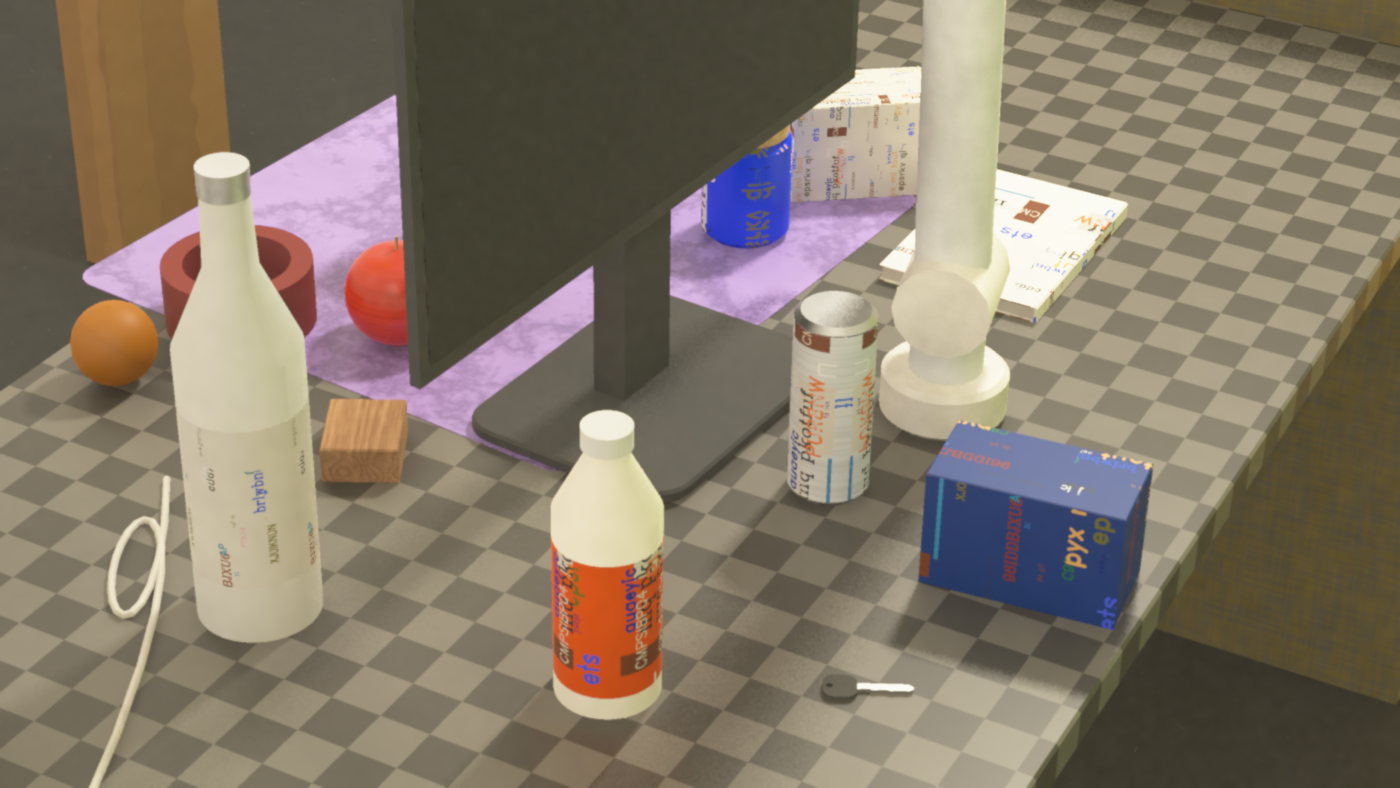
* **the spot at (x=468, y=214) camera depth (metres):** 1.58
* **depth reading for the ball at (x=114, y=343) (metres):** 1.82
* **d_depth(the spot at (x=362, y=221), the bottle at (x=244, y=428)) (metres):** 0.52
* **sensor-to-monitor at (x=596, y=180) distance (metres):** 1.69
